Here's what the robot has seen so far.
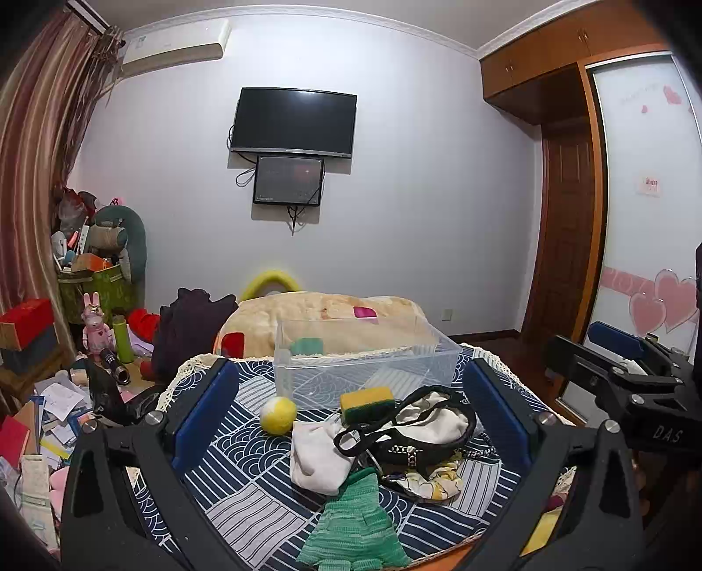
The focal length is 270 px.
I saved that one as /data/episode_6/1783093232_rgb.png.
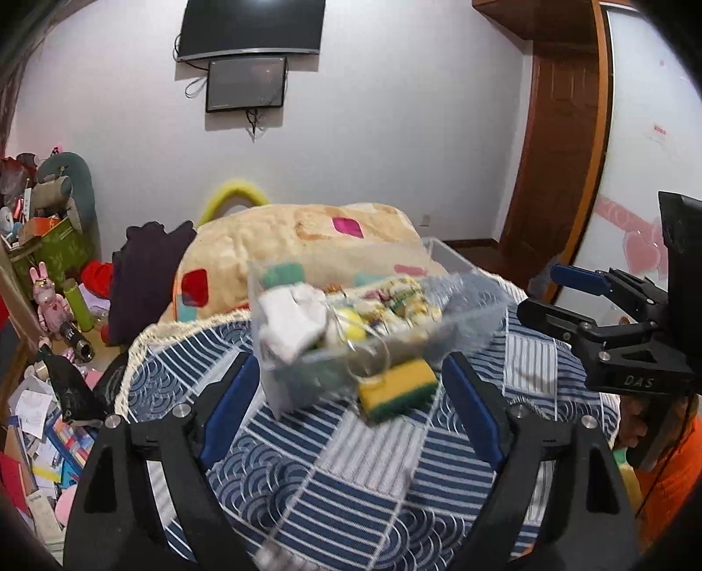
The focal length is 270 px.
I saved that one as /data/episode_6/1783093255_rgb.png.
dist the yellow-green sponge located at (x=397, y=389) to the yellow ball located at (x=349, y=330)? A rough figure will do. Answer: ~6 centimetres
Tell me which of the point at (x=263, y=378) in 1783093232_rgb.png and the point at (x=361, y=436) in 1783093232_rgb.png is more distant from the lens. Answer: the point at (x=263, y=378) in 1783093232_rgb.png
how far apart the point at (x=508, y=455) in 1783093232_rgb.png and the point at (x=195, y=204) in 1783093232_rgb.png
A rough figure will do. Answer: ~176 centimetres
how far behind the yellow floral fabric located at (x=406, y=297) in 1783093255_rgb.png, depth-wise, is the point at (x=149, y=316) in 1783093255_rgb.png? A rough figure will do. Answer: ~24 centimetres
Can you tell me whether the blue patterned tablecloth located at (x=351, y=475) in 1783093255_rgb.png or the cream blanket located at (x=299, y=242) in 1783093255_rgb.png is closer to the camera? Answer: the blue patterned tablecloth
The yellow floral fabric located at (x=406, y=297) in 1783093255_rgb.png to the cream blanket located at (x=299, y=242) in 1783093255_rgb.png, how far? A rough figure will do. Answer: ~46 centimetres
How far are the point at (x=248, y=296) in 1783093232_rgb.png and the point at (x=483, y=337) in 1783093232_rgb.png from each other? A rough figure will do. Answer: ~192 centimetres
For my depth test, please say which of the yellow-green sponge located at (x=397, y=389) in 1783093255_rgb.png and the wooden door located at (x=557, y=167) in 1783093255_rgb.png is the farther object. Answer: the wooden door
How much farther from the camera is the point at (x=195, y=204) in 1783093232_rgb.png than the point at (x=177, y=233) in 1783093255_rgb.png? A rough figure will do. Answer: 74 centimetres
